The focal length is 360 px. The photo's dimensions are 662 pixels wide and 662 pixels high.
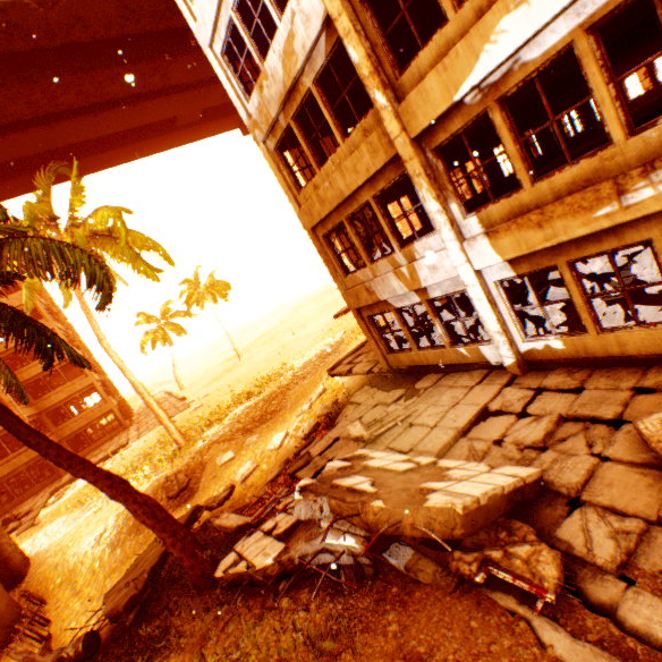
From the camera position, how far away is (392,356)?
40.4 ft

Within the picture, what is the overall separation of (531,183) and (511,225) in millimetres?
751

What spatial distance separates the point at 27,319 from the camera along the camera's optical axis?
731 centimetres

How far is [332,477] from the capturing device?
5.92m

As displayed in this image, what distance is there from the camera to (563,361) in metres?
7.59

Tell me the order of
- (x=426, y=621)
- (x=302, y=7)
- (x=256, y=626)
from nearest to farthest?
(x=426, y=621) → (x=256, y=626) → (x=302, y=7)

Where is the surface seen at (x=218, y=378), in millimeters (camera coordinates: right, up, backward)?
(-11818, -4987, -37798)

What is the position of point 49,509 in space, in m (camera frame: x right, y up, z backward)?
(-16.31, -10.37, -20.69)

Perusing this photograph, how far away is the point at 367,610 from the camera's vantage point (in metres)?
4.55

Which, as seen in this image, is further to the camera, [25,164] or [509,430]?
[25,164]

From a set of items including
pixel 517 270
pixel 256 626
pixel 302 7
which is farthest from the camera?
pixel 302 7

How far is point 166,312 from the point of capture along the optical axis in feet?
143

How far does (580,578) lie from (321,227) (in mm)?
10175

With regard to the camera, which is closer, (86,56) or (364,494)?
(364,494)

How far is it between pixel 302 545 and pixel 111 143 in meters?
24.4

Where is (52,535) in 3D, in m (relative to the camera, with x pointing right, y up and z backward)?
(-13.54, -9.98, -17.35)

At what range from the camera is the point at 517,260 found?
723 cm

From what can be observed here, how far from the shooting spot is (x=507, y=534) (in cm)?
450

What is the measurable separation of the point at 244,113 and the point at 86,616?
16.7 meters

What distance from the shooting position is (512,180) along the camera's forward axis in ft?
56.5

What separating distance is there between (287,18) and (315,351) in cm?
1821

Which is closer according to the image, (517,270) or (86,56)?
(517,270)

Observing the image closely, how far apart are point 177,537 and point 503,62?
10123mm
